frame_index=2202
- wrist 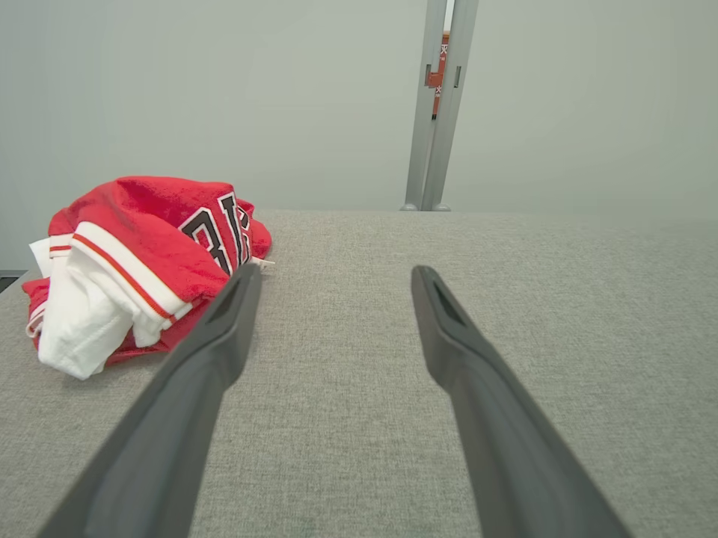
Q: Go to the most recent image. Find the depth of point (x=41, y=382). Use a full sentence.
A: Along the camera's viewing axis, point (x=41, y=382) is 21.1 centimetres out.
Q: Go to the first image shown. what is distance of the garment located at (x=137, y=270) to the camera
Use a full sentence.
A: The garment located at (x=137, y=270) appears at a camera distance of 19.5 centimetres.
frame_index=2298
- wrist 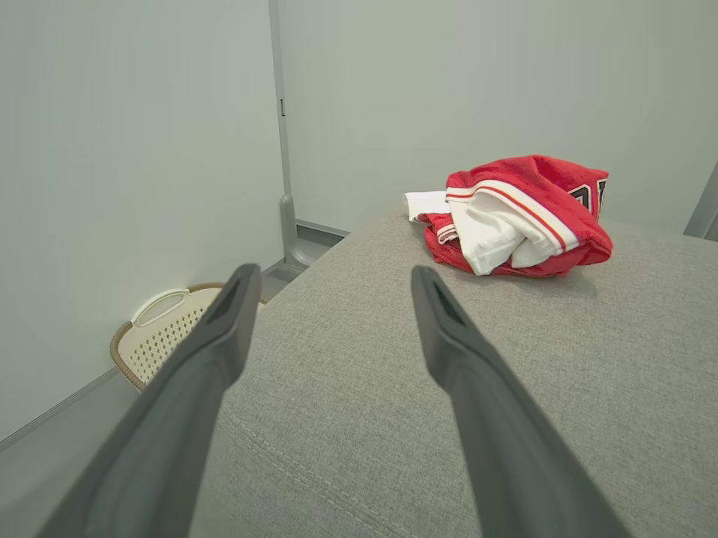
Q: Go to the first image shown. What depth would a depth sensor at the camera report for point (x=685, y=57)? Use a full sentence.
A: The z-distance from the camera to point (x=685, y=57) is 65.0 centimetres.
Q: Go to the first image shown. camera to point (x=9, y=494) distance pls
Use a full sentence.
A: The distance between the lens and point (x=9, y=494) is 16.0 centimetres.
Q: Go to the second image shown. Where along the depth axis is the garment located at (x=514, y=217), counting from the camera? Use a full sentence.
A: The garment located at (x=514, y=217) lies at roughly 34.4 centimetres from the camera.
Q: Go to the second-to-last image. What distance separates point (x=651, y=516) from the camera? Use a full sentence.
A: Seen from the camera, point (x=651, y=516) lies at a depth of 17.8 centimetres.
